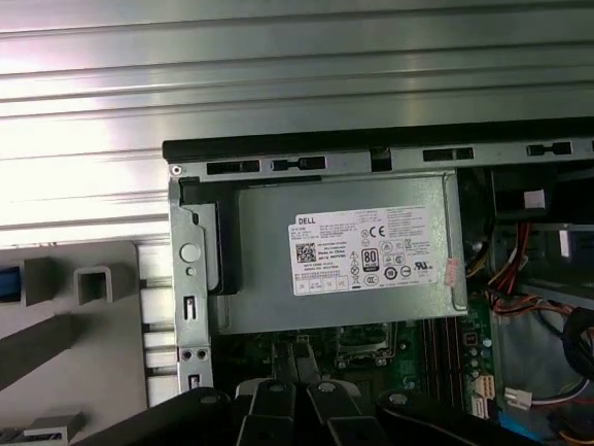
(1) Across, is the power supply bigger than 3 cm?
Solution: Yep
(2) how long is the thing, the power supply
I need it in centimeters. Reply in plain English.
Solution: Looks like 12 cm.
(3) How far from the camera would you say the power supply is in centimeters? Reply in plain English.
Solution: Depth: 22 cm.
